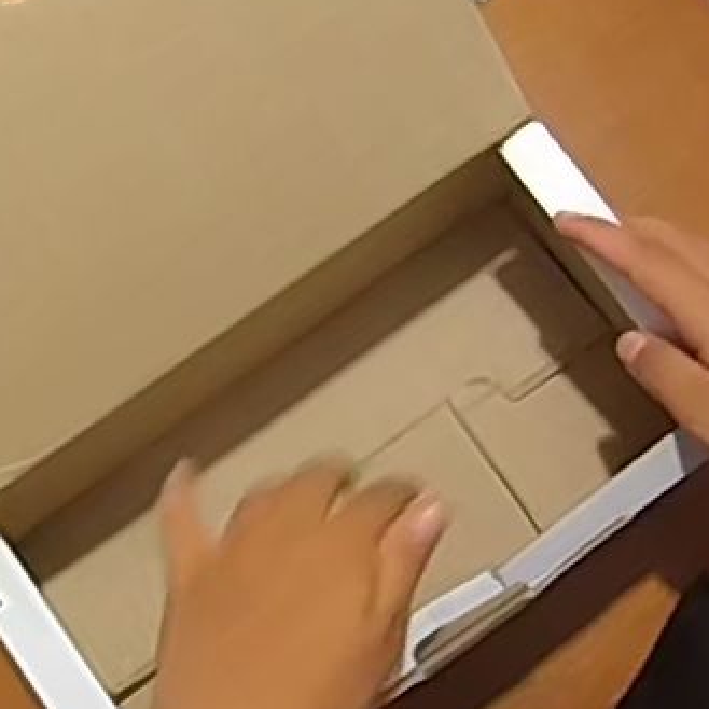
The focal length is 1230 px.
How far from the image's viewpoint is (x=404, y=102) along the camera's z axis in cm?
47.1

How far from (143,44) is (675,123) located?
28.3cm

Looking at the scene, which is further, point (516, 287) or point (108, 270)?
point (516, 287)

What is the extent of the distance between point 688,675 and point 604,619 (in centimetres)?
7.9

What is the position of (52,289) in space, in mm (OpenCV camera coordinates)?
(-108, -23, 444)

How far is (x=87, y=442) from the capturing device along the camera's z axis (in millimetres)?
467

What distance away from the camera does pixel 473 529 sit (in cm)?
53.5

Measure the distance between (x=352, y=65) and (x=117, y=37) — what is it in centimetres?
8.7

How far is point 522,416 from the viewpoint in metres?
0.554

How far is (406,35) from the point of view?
46.3cm

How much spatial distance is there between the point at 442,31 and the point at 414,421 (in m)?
0.173

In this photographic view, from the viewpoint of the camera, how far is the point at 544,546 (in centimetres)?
44.9

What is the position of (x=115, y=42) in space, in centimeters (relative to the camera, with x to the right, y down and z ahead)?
(-8.3, -10.8, 43.0)

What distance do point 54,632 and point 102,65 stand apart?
0.203 metres

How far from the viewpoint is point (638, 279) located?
449mm

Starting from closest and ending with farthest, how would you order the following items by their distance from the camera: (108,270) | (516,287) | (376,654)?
1. (376,654)
2. (108,270)
3. (516,287)

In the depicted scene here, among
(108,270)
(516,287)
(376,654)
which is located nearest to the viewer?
(376,654)

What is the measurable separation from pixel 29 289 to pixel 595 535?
0.225m

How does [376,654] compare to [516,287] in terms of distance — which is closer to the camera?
[376,654]

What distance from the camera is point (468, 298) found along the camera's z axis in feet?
1.849

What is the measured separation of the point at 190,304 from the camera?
0.464 metres

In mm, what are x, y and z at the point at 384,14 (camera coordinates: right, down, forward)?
(11, -126, 458)
